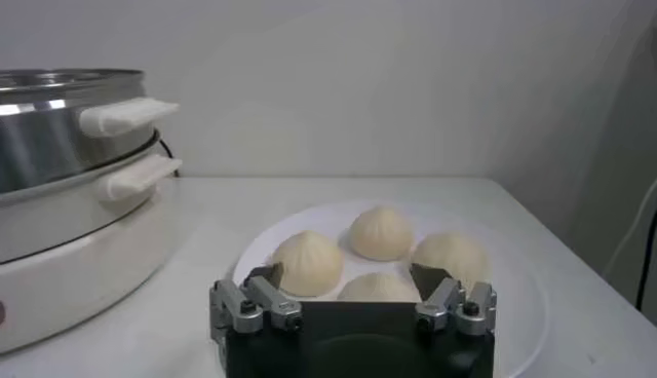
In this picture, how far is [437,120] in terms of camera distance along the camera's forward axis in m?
0.620

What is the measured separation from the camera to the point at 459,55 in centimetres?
57.0

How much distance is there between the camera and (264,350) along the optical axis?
0.429ft

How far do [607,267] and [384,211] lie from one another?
64.1cm

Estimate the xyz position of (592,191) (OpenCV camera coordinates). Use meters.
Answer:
(0.524, 0.002, 0.670)

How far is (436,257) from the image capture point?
355mm

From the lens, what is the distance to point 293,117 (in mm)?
627

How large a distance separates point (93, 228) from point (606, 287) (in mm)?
542

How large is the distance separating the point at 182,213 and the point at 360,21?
431 mm

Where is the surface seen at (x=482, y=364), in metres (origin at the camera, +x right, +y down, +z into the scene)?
(0.058, 0.067, 0.128)

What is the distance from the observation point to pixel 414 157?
652mm

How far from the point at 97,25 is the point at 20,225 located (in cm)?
47.9

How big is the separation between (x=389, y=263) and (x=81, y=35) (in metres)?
0.657

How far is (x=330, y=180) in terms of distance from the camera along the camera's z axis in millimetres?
665

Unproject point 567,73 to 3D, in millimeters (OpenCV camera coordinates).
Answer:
(407, -202, 577)

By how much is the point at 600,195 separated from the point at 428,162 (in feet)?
1.180

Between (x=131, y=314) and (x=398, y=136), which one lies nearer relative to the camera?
(x=131, y=314)

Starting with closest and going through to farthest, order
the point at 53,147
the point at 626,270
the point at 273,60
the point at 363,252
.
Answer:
1. the point at 53,147
2. the point at 363,252
3. the point at 273,60
4. the point at 626,270

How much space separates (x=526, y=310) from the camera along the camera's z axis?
315 mm

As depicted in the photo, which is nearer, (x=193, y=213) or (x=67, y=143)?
(x=67, y=143)

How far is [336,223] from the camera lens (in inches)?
18.52

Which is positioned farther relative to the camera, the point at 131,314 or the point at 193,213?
the point at 193,213

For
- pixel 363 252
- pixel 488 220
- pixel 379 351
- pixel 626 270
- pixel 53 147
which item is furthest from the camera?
pixel 626 270
